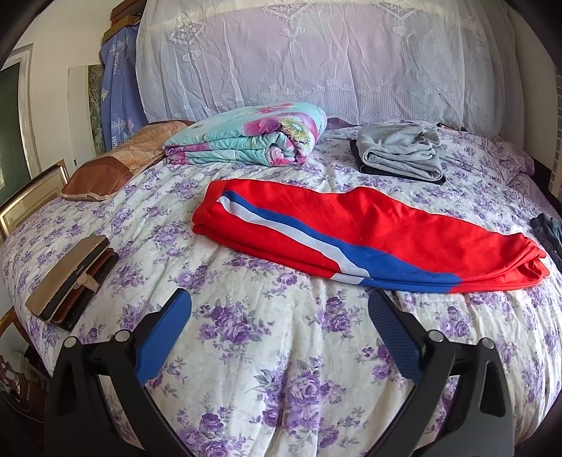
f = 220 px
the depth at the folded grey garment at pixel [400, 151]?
Roughly 0.436 m from the viewpoint.
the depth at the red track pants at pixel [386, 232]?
Roughly 0.280 m from the viewpoint.
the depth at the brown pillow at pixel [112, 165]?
Roughly 0.458 m from the viewpoint.
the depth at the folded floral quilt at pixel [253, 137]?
Roughly 0.494 m from the viewpoint.
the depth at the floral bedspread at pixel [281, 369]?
Roughly 0.145 m from the viewpoint.
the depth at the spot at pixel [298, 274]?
Roughly 0.226 m from the viewpoint.
